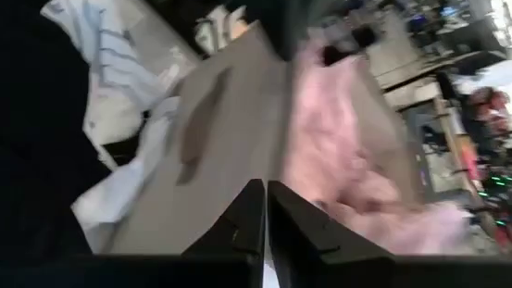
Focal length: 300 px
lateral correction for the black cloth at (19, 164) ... left
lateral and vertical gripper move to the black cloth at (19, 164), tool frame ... 0.187 m to the left / 0.045 m down
